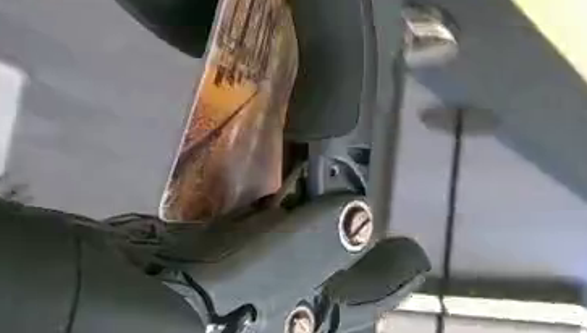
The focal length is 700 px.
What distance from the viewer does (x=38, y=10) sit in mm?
2232

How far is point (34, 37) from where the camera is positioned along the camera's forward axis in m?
2.480

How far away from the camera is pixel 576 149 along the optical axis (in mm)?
2650

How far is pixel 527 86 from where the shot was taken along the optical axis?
86.16 inches

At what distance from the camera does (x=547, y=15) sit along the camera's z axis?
14.46 inches

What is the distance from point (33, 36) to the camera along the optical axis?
2.458 metres
